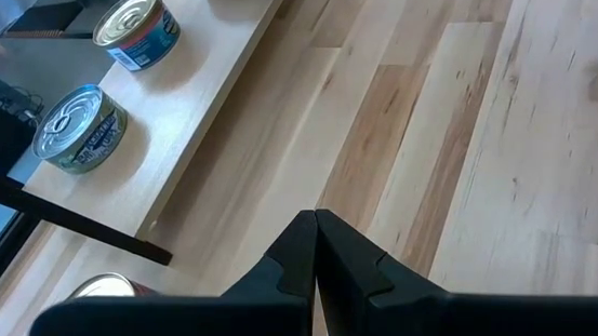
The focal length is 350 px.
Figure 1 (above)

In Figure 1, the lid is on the left.
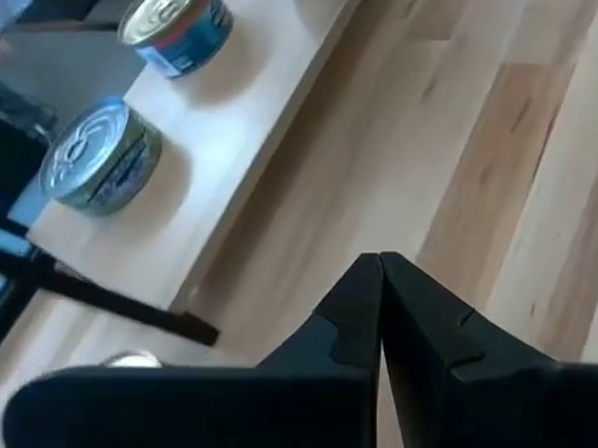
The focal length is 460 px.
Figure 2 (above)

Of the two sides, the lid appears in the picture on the left.
